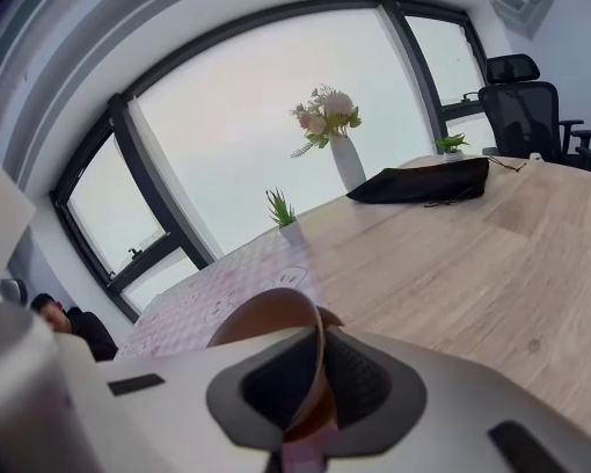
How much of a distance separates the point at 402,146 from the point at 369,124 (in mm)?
270

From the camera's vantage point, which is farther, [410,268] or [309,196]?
[309,196]

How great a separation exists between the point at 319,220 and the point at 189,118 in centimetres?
91.2

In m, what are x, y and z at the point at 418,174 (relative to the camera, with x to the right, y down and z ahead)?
(0.342, -0.180, 0.403)

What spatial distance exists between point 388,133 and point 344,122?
71.6 centimetres

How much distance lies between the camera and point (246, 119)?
81.3 centimetres

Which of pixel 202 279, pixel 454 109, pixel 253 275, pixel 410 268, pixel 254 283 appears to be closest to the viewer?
pixel 410 268

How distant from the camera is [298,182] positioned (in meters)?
0.946

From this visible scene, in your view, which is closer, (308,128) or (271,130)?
(308,128)

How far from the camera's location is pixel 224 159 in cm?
87.5

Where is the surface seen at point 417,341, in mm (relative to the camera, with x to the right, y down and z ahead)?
(106, 95, 118)

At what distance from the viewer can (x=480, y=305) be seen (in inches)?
4.03

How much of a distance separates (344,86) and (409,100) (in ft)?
1.478

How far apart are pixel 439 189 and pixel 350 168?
25.8 centimetres

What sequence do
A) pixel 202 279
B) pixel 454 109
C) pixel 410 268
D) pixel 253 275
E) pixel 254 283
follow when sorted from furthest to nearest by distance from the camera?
pixel 454 109
pixel 202 279
pixel 253 275
pixel 254 283
pixel 410 268

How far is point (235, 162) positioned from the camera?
886 millimetres

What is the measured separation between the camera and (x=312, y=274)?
11.45 inches

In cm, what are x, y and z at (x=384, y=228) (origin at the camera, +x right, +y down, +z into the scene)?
(16.4, -1.5, 29.8)

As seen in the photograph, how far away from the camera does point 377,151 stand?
91.2cm

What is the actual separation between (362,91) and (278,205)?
36.80 inches

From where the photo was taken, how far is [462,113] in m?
0.776

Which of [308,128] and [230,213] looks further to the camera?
[230,213]

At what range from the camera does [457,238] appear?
0.182 meters
